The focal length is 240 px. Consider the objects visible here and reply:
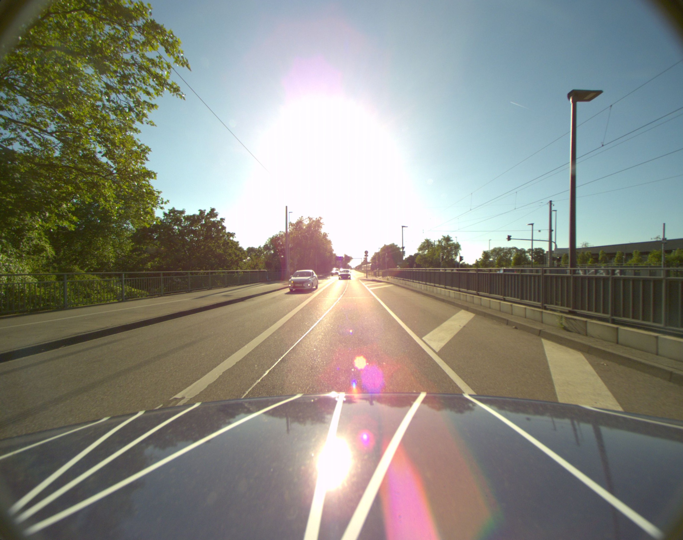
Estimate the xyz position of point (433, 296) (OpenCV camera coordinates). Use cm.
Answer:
(438, 113, 1162)

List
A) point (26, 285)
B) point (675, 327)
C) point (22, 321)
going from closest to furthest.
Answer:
point (675, 327)
point (22, 321)
point (26, 285)

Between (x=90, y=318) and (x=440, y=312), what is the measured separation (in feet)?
38.5

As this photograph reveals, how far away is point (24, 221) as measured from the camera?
29.4 ft

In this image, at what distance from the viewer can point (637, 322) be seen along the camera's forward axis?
3721 mm

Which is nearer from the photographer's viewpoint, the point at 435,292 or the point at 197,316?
the point at 197,316

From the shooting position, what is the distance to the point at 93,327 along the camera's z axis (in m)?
6.81

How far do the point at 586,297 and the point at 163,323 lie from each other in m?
11.0

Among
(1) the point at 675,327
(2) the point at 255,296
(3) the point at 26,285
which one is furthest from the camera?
(2) the point at 255,296

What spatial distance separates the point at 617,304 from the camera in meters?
3.98

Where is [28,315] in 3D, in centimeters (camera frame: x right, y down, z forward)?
(-1149, 157, 875)

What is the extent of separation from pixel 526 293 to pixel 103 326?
11679 mm

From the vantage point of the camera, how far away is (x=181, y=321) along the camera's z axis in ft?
27.8

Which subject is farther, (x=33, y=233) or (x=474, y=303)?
(x=33, y=233)

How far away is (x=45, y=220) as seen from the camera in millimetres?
8706

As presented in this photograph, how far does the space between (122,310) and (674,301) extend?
47.6ft

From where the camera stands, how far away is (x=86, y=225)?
24416 millimetres

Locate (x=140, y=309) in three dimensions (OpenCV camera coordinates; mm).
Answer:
(-8030, 1462, 9532)

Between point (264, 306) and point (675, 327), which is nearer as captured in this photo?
point (675, 327)

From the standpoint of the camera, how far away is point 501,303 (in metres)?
7.33

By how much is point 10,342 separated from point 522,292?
39.7 feet

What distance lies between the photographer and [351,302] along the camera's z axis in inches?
440

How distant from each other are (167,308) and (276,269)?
2458cm
